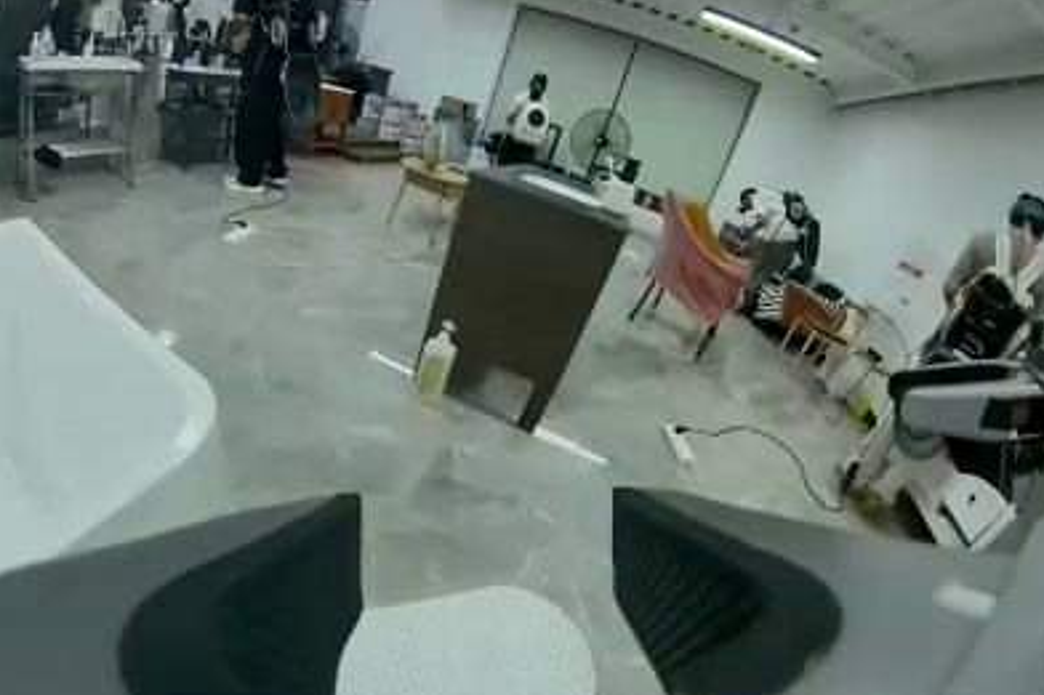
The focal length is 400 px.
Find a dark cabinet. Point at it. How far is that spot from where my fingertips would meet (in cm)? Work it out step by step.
Where the fingertips would meet: at (521, 485), depth ≈ 11.0 cm
Dark cabinet: at (523, 294), depth ≈ 116.2 cm
Ahead = object depth - fingertip depth = 116.2 - 11.0 = 105.2 cm
Right of the fingertips ≈ 7.7 cm
Down from the fingertips ≈ -7.4 cm
Total distance = √(ahead² + right² + down²) = √(105.2² + 7.7² + (-7.4)²) = 105.7 cm
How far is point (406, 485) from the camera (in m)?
1.01
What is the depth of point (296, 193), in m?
2.78
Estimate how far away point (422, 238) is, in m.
2.71
